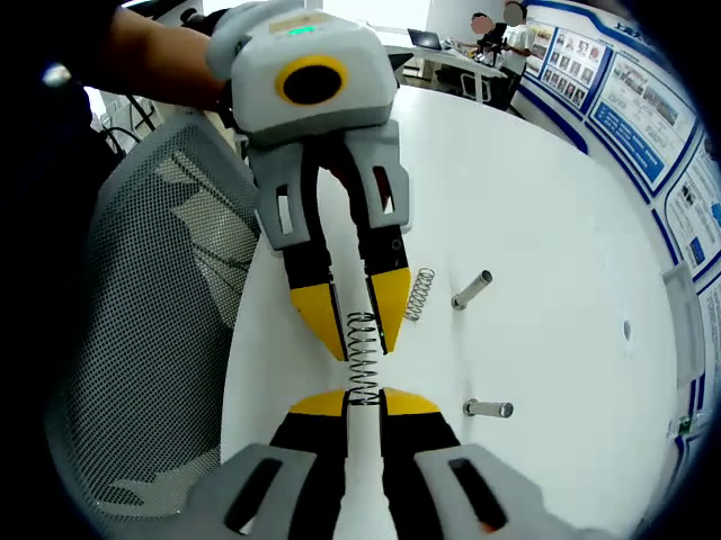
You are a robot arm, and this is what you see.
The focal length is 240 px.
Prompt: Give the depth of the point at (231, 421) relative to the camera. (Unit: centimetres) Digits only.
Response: 16

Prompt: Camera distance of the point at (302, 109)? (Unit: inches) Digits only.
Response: 3

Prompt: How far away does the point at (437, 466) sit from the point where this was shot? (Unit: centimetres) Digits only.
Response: 5

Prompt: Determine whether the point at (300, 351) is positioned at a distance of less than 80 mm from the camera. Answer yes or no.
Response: no

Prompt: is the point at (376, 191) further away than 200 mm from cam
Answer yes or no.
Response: no

